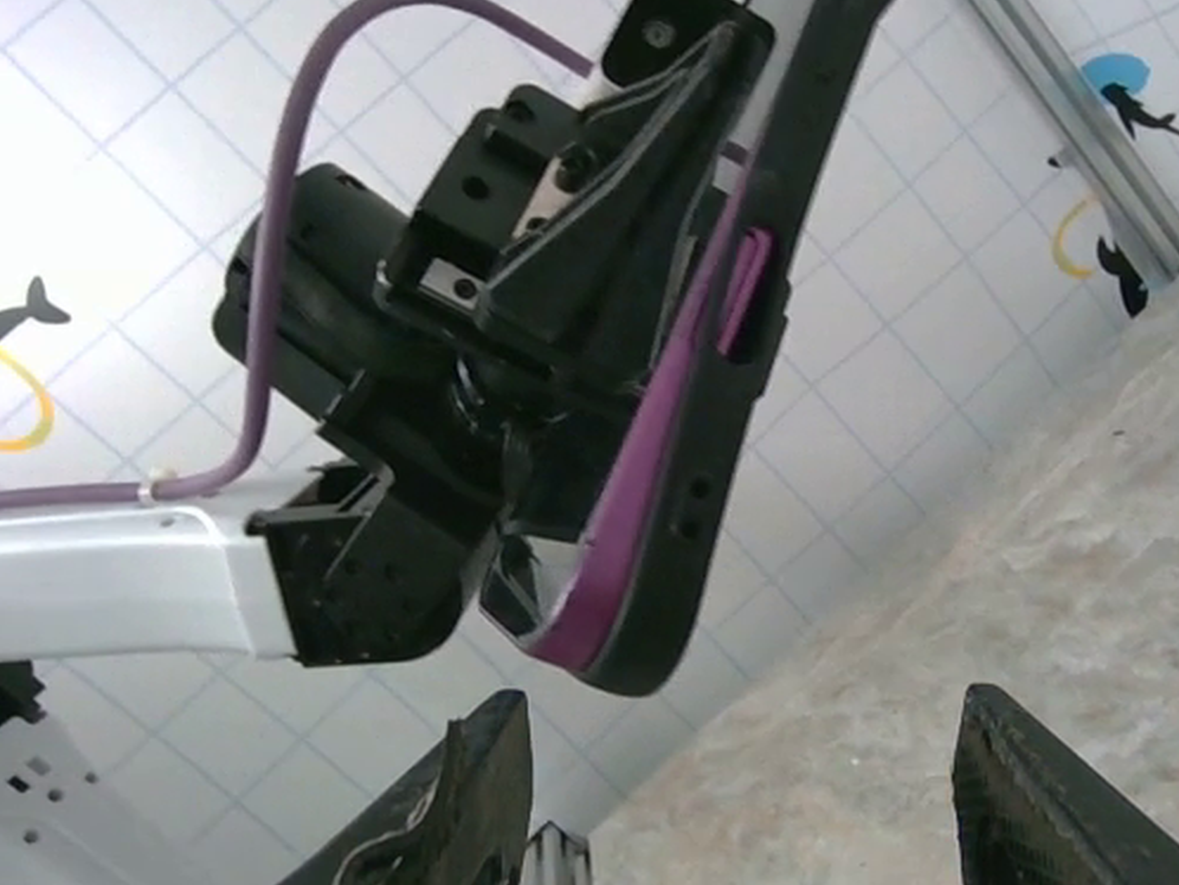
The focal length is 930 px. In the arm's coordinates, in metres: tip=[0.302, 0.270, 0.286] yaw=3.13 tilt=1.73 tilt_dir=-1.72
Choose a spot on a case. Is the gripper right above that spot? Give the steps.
Case: pixel (754, 233)
Going straight down, the gripper lands: below the image
Offset right in the image ~ 0.033 m
Offset up in the image ~ 0.037 m
Image right, in the arm's axes = (cos(yaw), sin(yaw)) = (cos(3.13), sin(3.13)) = (-1.000, 0.012)
Image up, in the arm's axes = (-sin(yaw), cos(yaw)) = (-0.012, -1.000)
Move = offset right * image right + offset up * image up = 0.033 * (-1.000, 0.012) + 0.037 * (-0.012, -1.000) = (-0.033, -0.037) m
New position = tip + move = (0.302, 0.270) + (-0.033, -0.037) = (0.269, 0.233) m
Length of the move = sqrt((-0.033)**2 + (-0.037)**2) = 0.050 m
Lined up (within 0.02 m)? 0.050 >= 0.02, so no
